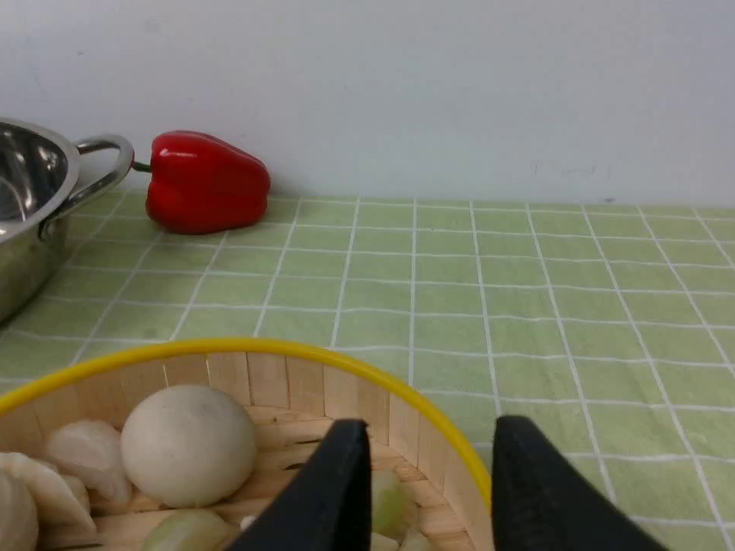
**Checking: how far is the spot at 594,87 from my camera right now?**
The spot at 594,87 sits about 0.536 metres away.

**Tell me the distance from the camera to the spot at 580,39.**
Maybe 0.514 metres.

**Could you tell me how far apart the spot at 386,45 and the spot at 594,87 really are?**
Roughly 0.165 metres in a straight line.

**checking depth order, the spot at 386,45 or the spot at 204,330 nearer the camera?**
The closer one is the spot at 204,330.

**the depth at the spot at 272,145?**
0.582 metres.

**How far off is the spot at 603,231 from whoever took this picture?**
That's 0.549 metres.

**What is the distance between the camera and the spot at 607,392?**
0.378 metres.

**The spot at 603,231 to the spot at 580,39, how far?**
My estimate is 0.148 metres.

